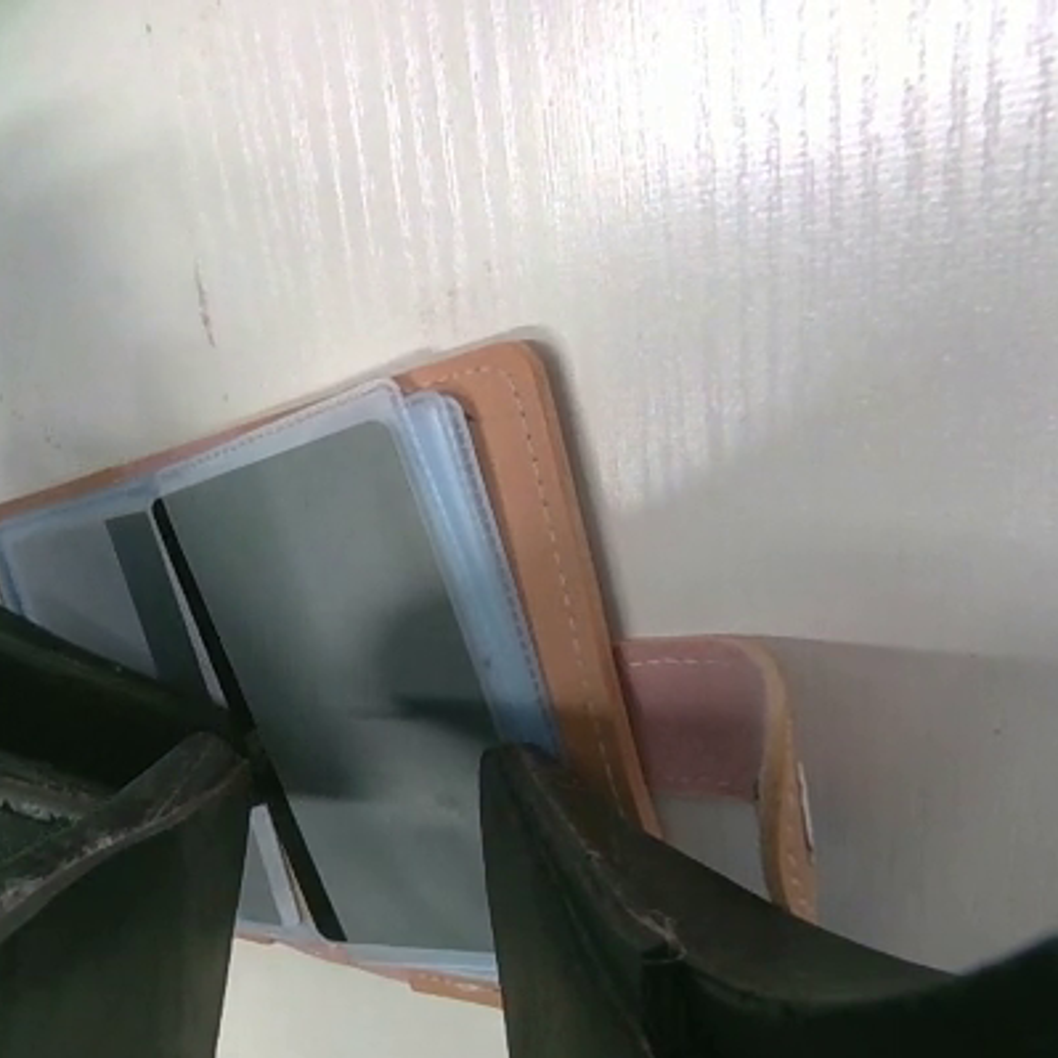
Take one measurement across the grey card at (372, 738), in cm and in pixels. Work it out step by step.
Physical size ~ 8.5 cm
Opposite edges: (274, 457), (446, 947)
Apparent size = sqrt((446 - 274)**2 + (947 - 457)**2) = 519 px
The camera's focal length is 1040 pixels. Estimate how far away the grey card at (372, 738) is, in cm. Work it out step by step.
Distance from the camera = focal length * physical size / apparent size = 1040 * 8.5 / 519 = 17.0 cm
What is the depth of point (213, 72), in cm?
15.3
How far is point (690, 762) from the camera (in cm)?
13.7
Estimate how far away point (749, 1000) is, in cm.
4.9
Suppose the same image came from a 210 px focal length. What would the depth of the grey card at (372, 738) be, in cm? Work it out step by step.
Distance from the camera = focal length * physical size / apparent size = 210 * 8.5 / 519 = 3.4 cm
